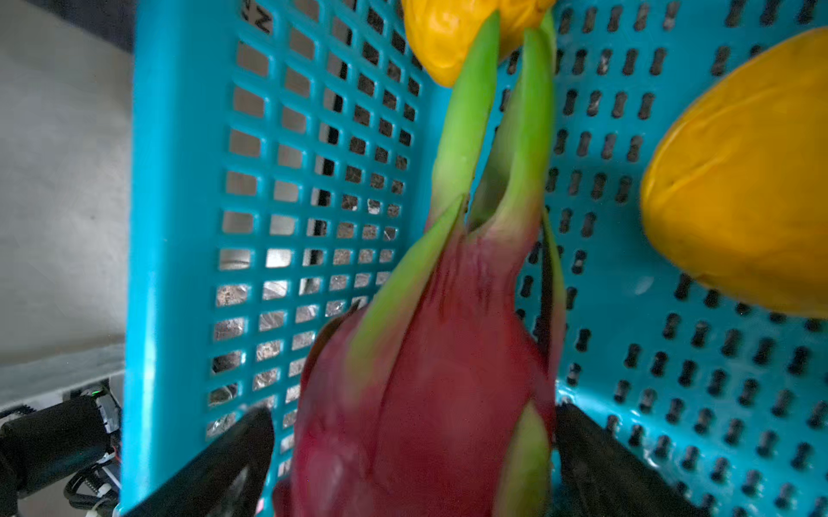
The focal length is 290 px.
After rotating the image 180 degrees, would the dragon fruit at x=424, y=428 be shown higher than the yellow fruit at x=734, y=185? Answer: yes
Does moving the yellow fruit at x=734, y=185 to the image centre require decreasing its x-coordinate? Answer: yes
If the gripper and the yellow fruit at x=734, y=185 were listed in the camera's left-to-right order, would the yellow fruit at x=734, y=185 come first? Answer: no
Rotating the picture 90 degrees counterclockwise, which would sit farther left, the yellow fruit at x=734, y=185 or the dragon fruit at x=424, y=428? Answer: the yellow fruit
